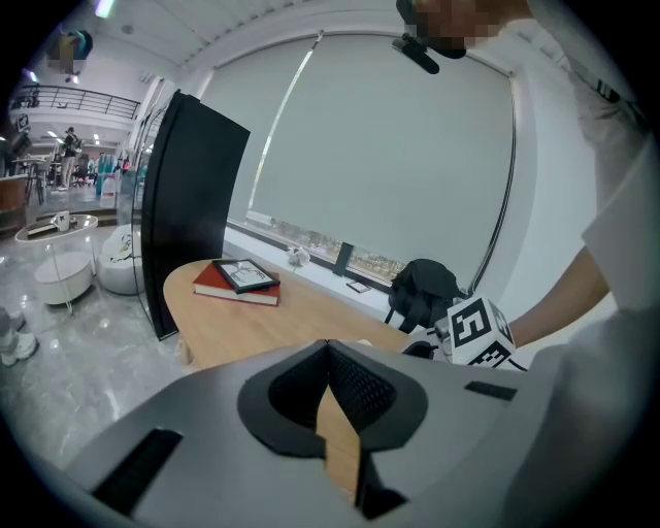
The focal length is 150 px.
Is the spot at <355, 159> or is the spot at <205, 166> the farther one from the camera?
The spot at <355, 159>.
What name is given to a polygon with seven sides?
A heptagon
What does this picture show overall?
A wide-angle view over a gripper shows a bright indoor space with a wooden table, large window blinds, a person's arm on the right and a shiny floor on the left.
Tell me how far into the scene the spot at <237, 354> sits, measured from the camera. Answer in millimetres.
257 mm.
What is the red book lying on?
The red book is lying on the wooden table.
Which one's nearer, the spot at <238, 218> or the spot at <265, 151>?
The spot at <265, 151>.
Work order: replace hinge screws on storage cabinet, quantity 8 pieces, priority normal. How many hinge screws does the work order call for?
8 pieces
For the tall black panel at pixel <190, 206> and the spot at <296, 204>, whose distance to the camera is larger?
The spot at <296, 204>.
